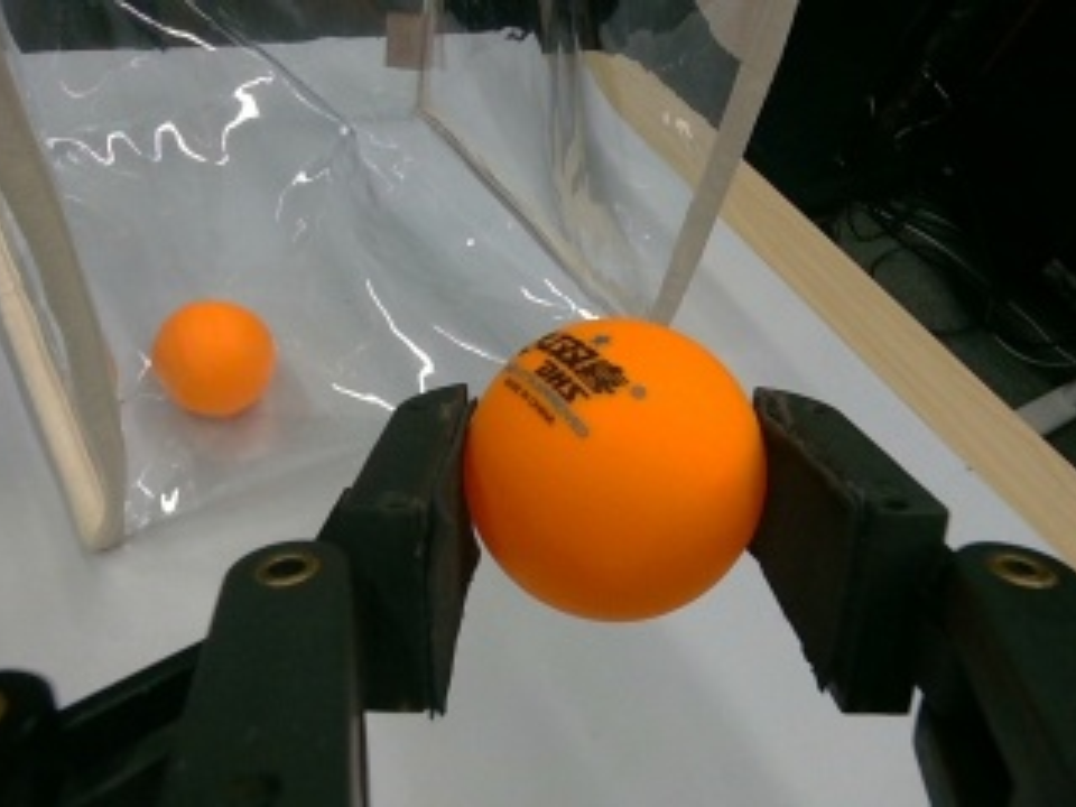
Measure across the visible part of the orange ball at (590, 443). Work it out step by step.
Real size ≈ 3.2 cm
Endpoints: (510, 363), (721, 575)
Size in pixels = √((721 - 510)² + (575 - 363)²) = 299 px
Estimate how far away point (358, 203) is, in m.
0.35
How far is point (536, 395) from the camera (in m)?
0.07
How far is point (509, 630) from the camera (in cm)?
24.5
